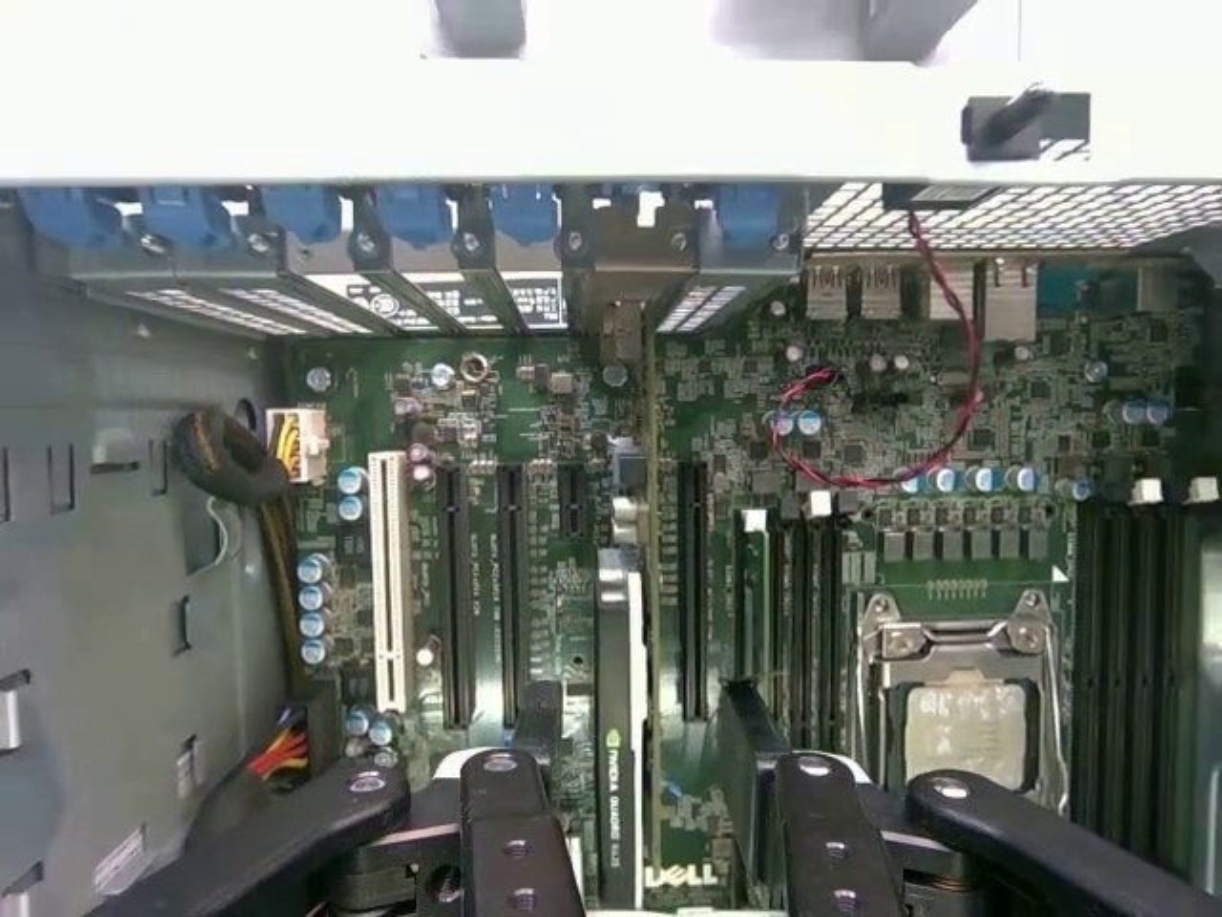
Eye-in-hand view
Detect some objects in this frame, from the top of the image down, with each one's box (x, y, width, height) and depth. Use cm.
blue plastic clip: [374, 183, 80, 65], 13.5 cm
blue plastic clip: [491, 183, 68, 63], 13.6 cm
blue plastic clip: [714, 183, 69, 65], 13.7 cm
blue plastic clip: [139, 185, 94, 65], 13.2 cm
blue plastic clip: [260, 185, 82, 60], 13.4 cm
blue plastic clip: [19, 187, 107, 61], 13.2 cm
green motherboard: [286, 266, 913, 643], 25.8 cm
black cable bundle: [170, 409, 136, 284], 19.1 cm
white expansion slot: [369, 451, 43, 262], 24.5 cm
black RAM slot: [678, 462, 30, 258], 25.6 cm
black RAM slot: [496, 464, 33, 264], 25.6 cm
black RAM slot: [558, 464, 32, 75], 25.7 cm
black RAM slot: [437, 468, 38, 262], 25.7 cm
black RAM slot: [1071, 502, 36, 329], 26.7 cm
black RAM slot: [1149, 508, 50, 361], 26.9 cm
black RAM slot: [1100, 510, 34, 336], 26.6 cm
black RAM slot: [1125, 510, 38, 348], 27.0 cm
black RAM slot: [787, 522, 45, 229], 26.0 cm

